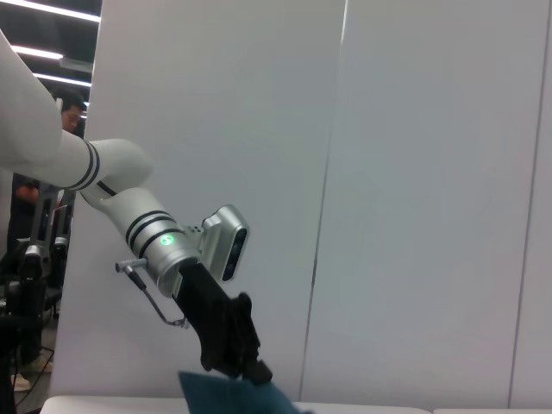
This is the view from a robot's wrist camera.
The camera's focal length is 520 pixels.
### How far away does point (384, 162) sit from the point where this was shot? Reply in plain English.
955 mm, roughly.

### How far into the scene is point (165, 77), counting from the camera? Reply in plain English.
I'd say 865 mm.

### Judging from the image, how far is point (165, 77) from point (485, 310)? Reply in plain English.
Roughly 713 mm.

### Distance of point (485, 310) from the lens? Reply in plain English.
Looks like 987 mm.

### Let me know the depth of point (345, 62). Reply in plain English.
Approximately 939 mm.

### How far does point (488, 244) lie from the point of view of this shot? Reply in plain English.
Approximately 991 mm.

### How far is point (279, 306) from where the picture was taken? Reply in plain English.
907 mm from the camera.

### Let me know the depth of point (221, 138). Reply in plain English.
Looks like 888 mm.

